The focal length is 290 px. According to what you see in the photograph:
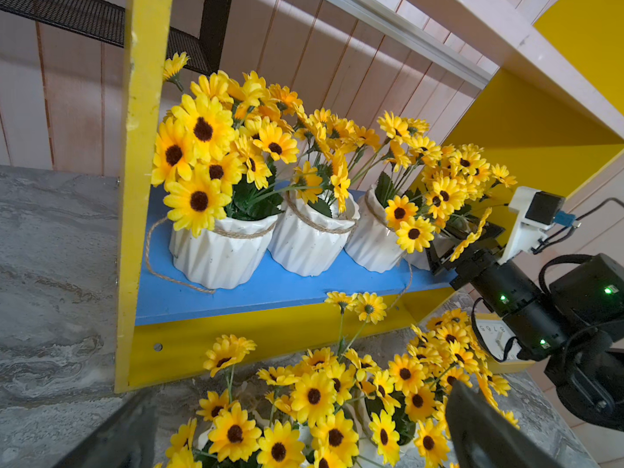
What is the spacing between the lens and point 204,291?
26.3 cm

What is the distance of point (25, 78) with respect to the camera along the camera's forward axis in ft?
1.193

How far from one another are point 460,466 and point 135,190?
172 millimetres

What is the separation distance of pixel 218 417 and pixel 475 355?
311 mm

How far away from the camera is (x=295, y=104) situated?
25.6cm

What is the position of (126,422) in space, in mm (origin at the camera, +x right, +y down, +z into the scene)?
(-47, 45, 73)

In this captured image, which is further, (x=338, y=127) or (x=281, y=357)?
(x=281, y=357)

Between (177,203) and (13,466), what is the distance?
278 millimetres

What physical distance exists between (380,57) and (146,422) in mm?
616

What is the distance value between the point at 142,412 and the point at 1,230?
1.469 feet

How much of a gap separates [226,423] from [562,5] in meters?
0.607

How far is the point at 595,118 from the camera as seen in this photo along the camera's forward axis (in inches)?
11.97

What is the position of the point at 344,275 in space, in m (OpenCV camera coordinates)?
(0.039, 0.049, 0.368)

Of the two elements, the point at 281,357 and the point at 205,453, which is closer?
the point at 205,453

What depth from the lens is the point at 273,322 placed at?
427 millimetres

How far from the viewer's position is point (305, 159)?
10.41 inches

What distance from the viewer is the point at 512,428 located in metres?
0.077

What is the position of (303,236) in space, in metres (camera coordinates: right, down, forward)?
(-0.009, 0.003, 0.299)

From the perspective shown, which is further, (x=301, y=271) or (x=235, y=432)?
(x=301, y=271)

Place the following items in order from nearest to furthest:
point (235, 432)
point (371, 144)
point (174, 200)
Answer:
point (174, 200)
point (235, 432)
point (371, 144)

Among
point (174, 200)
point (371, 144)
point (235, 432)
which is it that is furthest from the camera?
point (371, 144)

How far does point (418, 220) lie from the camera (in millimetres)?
294

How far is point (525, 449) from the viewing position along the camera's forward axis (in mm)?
70
